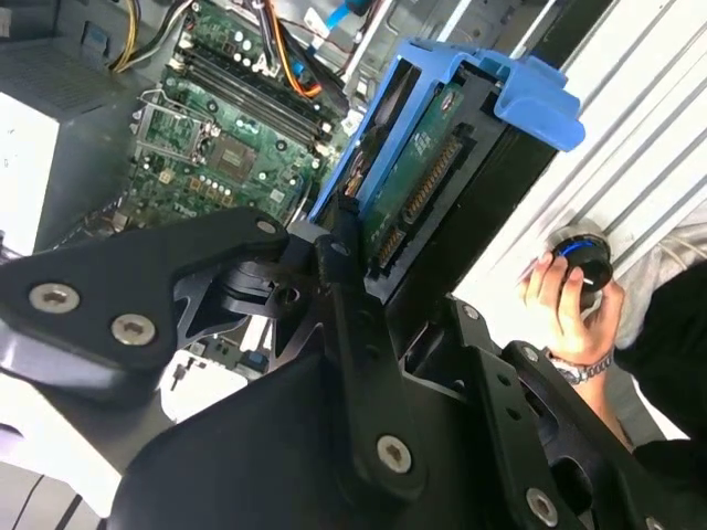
Are the camera and the disk at 425,178 separated by more than 2 inches? (yes/no)
yes
What's the range from the camera to the point at 518,436 (inches)? Digits only.
3.1
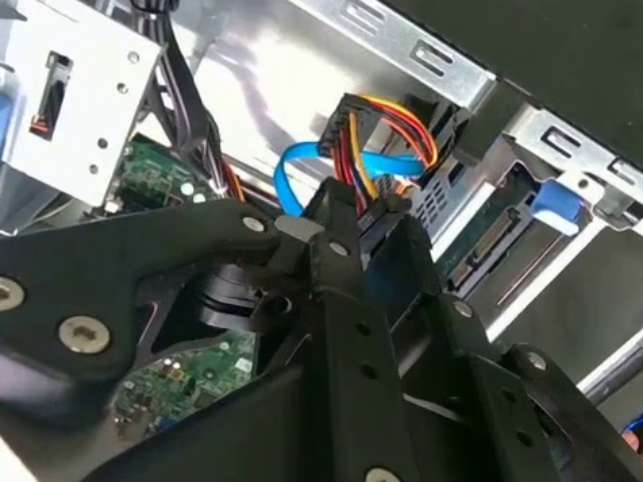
Are the camera and the point at 133,147 separated by more than 5.7 inches? (yes/no)
yes
What's the range from the camera to the point at 628,371 (inches)? Digits only.
7.8
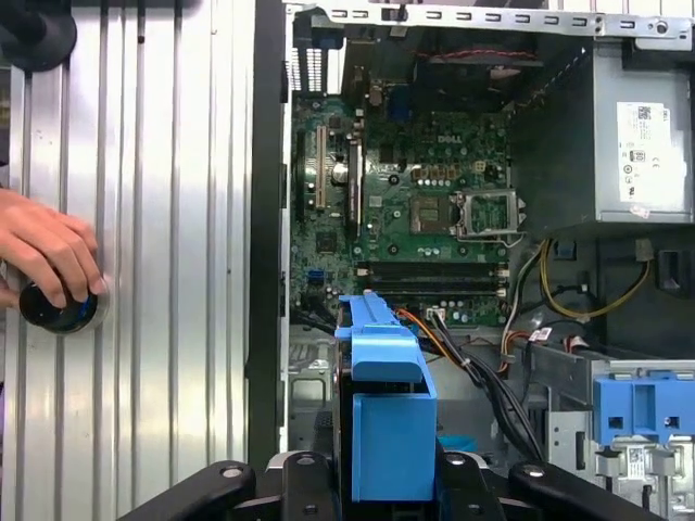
Are the camera and the blue carrier at 382,396 separated by more than 3.3 inches? (yes/no)
yes
What's the range from the camera to the black knob at 54,309 (inches)? Digits only.
16.0
